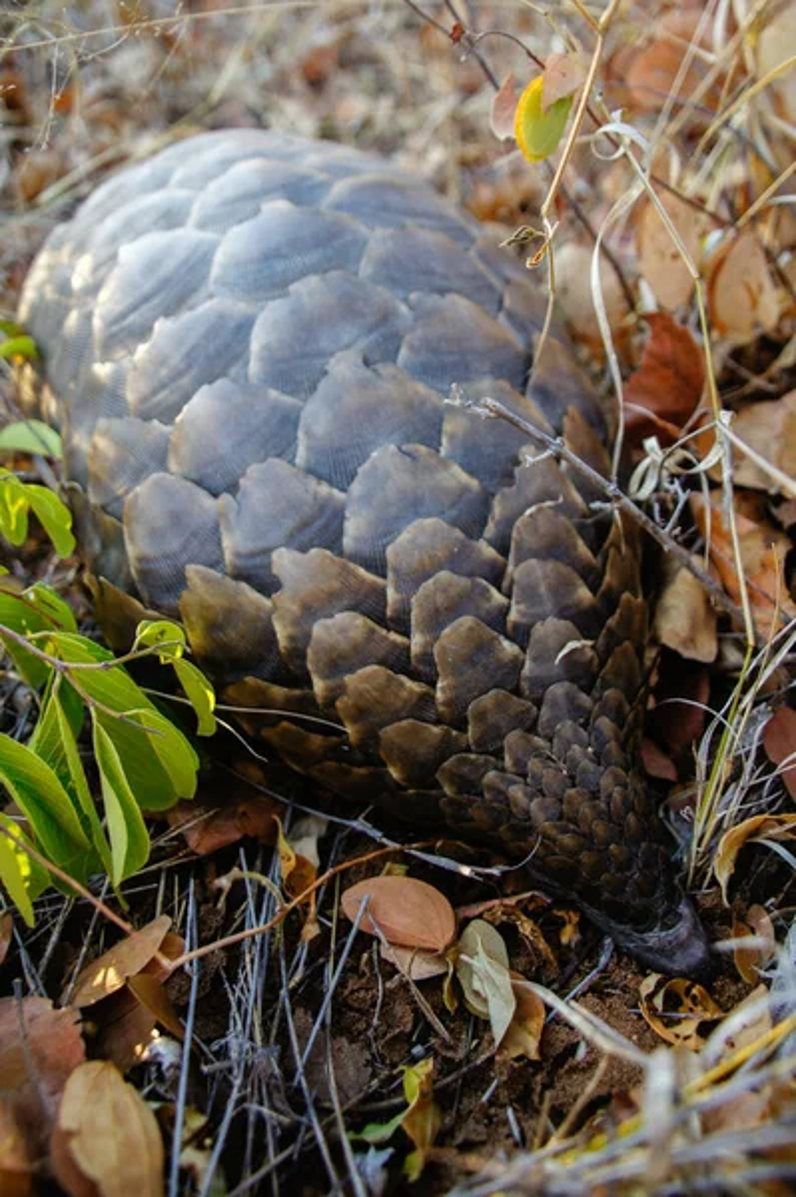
the brown dry leaf @ (x=663, y=382) end-to-end length	0.067 m.
the yellow leaf @ (x=539, y=122) ↔ the brown dry leaf @ (x=663, y=382) distance	0.174 m.
true width of the yellow leaf @ (x=539, y=122)	0.022 m.
the brown dry leaf @ (x=663, y=382) width, estimated	0.037 m.
the brown dry leaf @ (x=663, y=382) depth value	0.843 m.
